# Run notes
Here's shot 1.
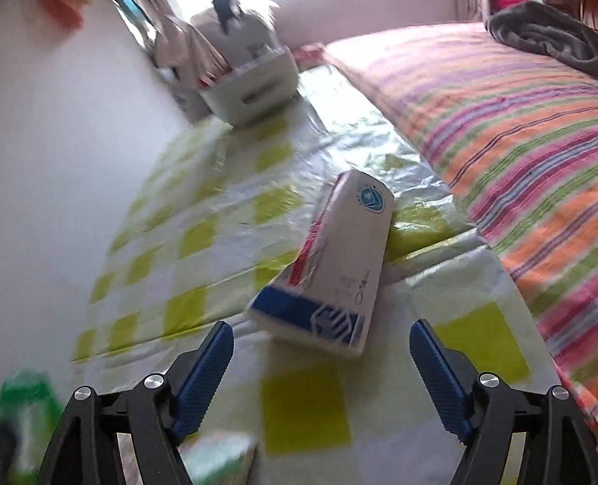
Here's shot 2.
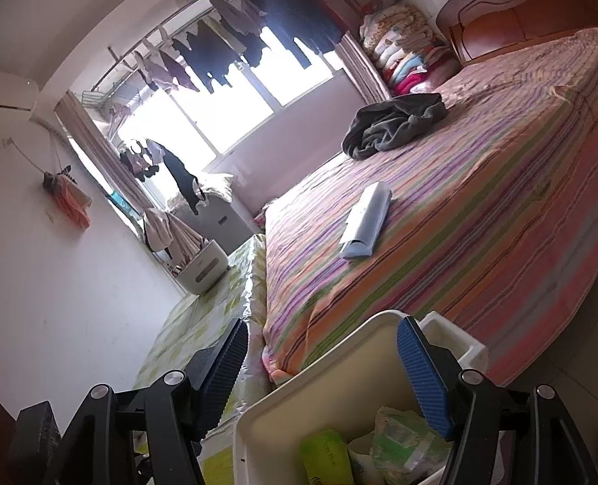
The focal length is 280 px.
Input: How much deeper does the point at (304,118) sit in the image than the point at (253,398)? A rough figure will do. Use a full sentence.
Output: From the camera, the point at (304,118) is more distant than the point at (253,398) by 236 centimetres.
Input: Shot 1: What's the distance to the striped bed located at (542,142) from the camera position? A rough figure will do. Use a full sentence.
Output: From where the picture was taken, the striped bed located at (542,142) is about 19 centimetres away.
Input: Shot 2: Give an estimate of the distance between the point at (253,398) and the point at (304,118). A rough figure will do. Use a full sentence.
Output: The 3D distance between the point at (253,398) and the point at (304,118) comes to 280 centimetres.
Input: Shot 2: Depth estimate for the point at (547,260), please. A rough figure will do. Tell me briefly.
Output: The depth of the point at (547,260) is 33 centimetres.
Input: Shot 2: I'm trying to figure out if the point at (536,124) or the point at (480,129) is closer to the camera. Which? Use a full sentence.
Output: Looking at the point at (536,124) and the point at (480,129), what sits nearer the lens is the point at (536,124).
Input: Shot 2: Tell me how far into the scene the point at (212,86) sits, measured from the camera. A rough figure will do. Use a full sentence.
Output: The distance between the lens and the point at (212,86) is 217 centimetres.
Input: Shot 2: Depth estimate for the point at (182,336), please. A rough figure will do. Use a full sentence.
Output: The distance between the lens and the point at (182,336) is 71 centimetres.
